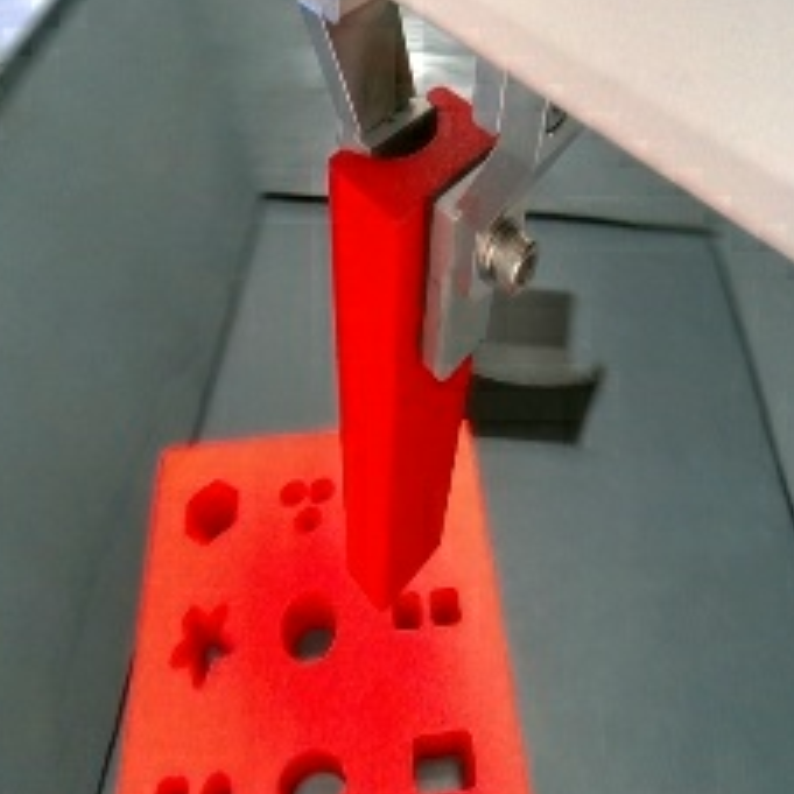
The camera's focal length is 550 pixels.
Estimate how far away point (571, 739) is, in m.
0.364
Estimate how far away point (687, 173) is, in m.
0.063
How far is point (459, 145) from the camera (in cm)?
11.8
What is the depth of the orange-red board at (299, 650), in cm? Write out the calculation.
Real size ≈ 22.9 cm
Edge pixels: (138, 650), (505, 650)
Apparent size = 505 - 138 = 367 px
Distance from the camera = focal length · real size / apparent size = 550 · 22.9 / 367 = 34.3 cm
